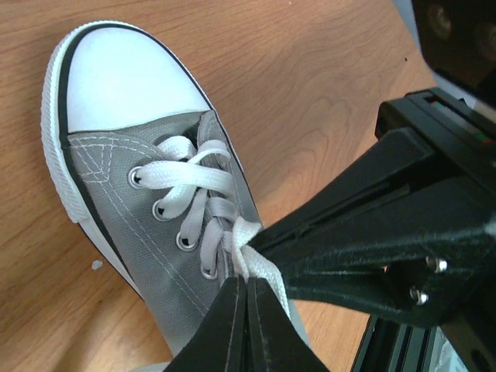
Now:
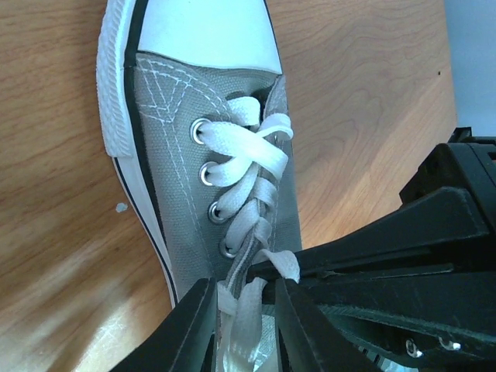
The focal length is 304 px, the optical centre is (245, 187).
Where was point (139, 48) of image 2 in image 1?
[69, 131]
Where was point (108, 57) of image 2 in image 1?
[49, 145]
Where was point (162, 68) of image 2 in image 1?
[88, 141]
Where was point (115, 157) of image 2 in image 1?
[78, 223]
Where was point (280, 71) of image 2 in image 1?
[205, 108]
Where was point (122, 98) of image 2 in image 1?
[67, 173]
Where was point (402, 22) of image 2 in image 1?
[348, 27]
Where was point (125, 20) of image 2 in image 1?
[53, 113]
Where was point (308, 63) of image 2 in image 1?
[254, 93]
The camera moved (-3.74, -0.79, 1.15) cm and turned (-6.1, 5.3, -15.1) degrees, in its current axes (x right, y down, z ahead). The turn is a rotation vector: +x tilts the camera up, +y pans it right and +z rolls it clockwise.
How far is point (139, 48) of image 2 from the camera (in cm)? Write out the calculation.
Match in image 1: (69, 131)
Lens distortion: small
Without the rotation = (69, 131) rotated by (6.1, -5.3, 15.1) degrees = (50, 40)
Parallax in x = 50 - 139 = -89 px
Pixels from centre = 50 - 245 = -195 px
Depth = (focal length · move right - pixels from centre · move ahead) / parallax = (304 · (-3.74) - (-195) · 1.15) / (-89) = (-1136.96 - (-224.25)) / (-89) = -912.71 / (-89) = 10.3 cm
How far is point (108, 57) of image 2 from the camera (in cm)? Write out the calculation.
Match in image 1: (49, 145)
Lens distortion: small
Without the rotation = (49, 145) rotated by (6.1, -5.3, 15.1) degrees = (24, 49)
Parallax in x = 24 - 108 = -84 px
Pixels from centre = 24 - 245 = -221 px
Depth = (focal length · move right - pixels from centre · move ahead) / parallax = (304 · (-3.74) - (-221) · 1.15) / (-84) = (-1136.96 - (-254.15)) / (-84) = -882.81 / (-84) = 10.5 cm
